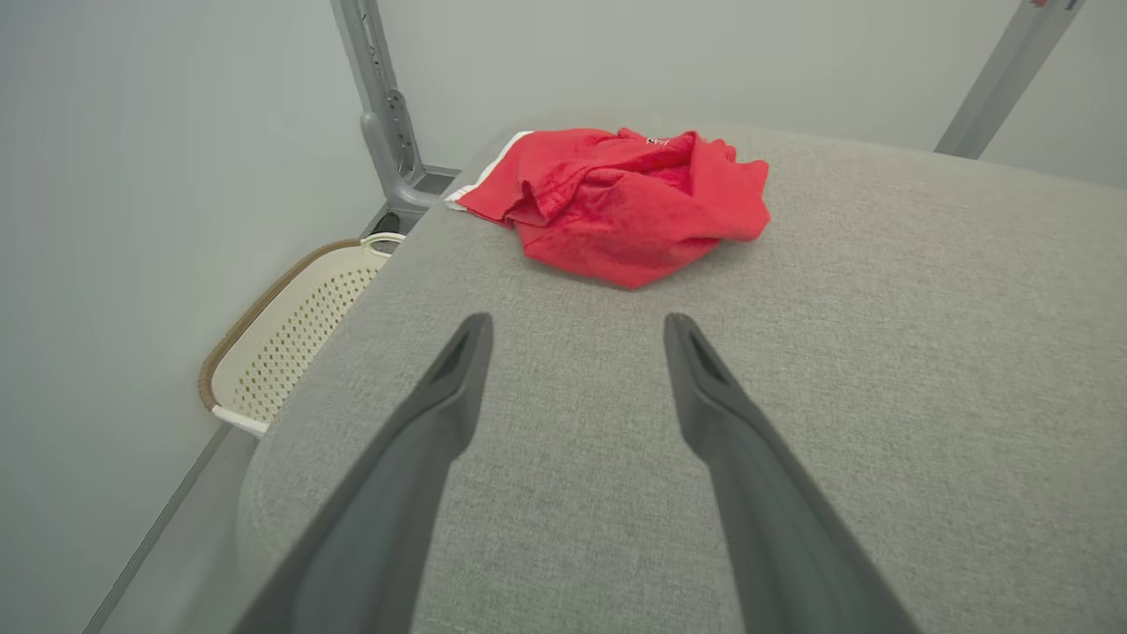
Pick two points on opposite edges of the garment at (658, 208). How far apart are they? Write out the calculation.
Physical span ≈ 22.8 cm
Edges: (462, 208), (766, 208)
Span in pixels = 766 − 462 = 304 px
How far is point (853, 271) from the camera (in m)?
0.282
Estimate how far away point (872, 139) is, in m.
0.691
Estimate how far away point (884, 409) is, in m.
0.219
